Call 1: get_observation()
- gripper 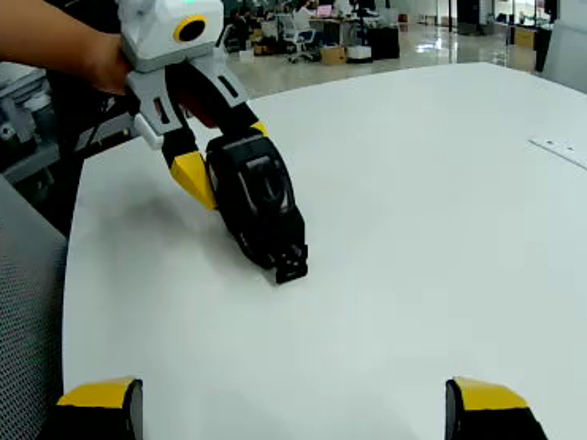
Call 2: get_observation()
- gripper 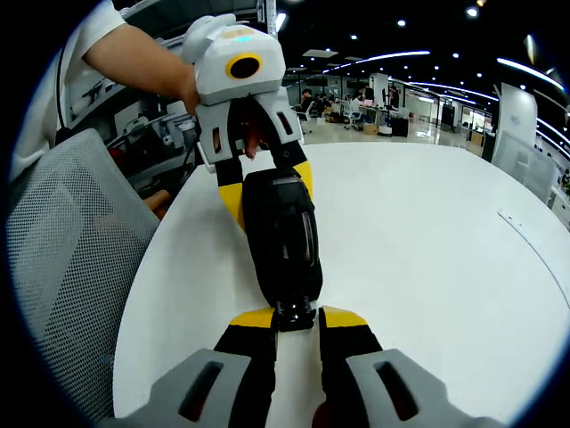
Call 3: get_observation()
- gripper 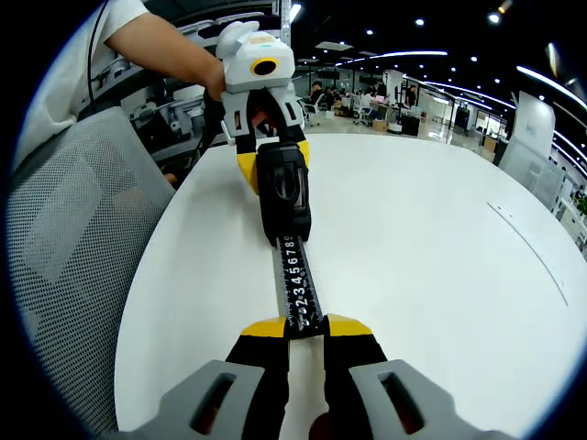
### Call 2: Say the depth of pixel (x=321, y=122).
That's 467.0 centimetres.

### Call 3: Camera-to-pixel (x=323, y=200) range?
About 25.0 centimetres from the camera.

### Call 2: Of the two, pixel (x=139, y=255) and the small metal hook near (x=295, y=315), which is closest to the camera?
The small metal hook near (x=295, y=315) is nearer.

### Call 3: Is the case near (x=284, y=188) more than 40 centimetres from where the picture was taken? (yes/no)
No.

